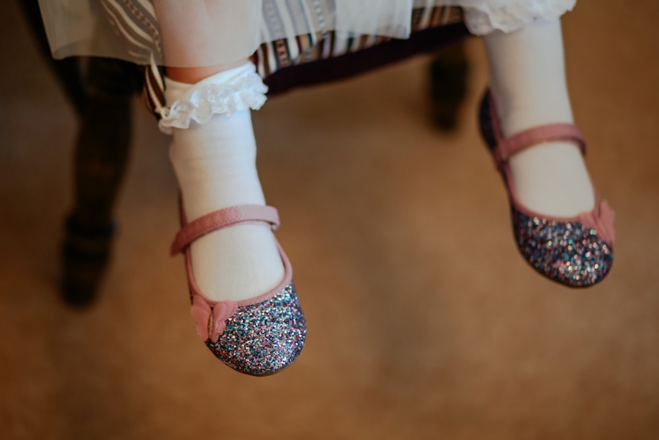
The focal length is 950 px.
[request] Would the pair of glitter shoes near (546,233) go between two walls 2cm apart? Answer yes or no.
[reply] No
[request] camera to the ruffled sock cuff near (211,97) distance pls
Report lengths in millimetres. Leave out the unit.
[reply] 522
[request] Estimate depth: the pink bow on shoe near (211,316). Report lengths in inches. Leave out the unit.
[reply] 20.9
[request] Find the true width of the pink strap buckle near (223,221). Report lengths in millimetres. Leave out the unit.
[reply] 10
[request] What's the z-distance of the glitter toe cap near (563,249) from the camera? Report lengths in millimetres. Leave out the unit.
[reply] 563
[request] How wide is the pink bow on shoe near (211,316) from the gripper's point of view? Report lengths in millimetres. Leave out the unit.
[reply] 27
